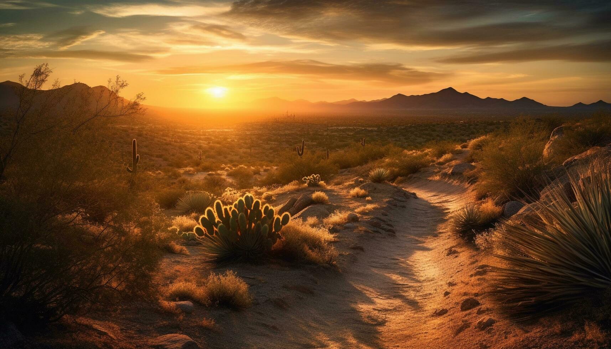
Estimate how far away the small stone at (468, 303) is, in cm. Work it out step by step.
Endpoints: (460, 308), (479, 301)
Actual size ≈ 31.3 cm
Size in the image = √((479 − 460)² + (308 − 301)²) = 20 px
Focal length ≈ 430 px
Depth = focal length × actual size / size in the image = 430 × 31.3 / 20 = 673.0 cm
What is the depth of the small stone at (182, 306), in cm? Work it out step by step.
Endpoints: (174, 306), (194, 306)
Actual size ≈ 26.5 cm
Size in the image = 194 − 174 = 20 px
Depth = focal length × actual size / size in the image = 430 × 26.5 / 20 = 569.8 cm
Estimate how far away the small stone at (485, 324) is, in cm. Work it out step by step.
Endpoints: (476, 327), (493, 318)
Actual size ≈ 25.9 cm
Size in the image = √((493 − 476)² + (327 − 318)²) = 19 px
Depth = focal length × actual size / size in the image = 430 × 25.9 / 19 = 586.2 cm
